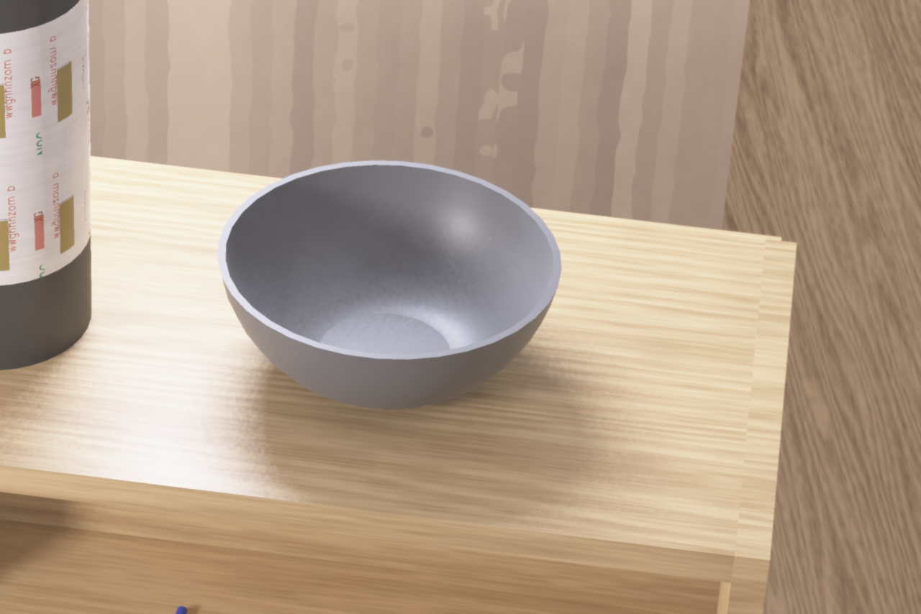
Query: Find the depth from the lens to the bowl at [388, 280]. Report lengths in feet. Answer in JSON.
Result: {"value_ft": 4.4}
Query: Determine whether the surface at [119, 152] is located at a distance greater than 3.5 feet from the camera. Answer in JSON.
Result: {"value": true}
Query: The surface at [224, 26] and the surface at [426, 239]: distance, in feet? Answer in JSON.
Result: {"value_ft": 2.0}
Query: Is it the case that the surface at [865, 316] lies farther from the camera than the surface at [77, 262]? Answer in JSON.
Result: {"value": true}
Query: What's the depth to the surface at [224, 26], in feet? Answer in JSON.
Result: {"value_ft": 6.3}
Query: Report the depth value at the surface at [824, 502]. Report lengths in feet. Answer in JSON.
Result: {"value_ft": 11.2}
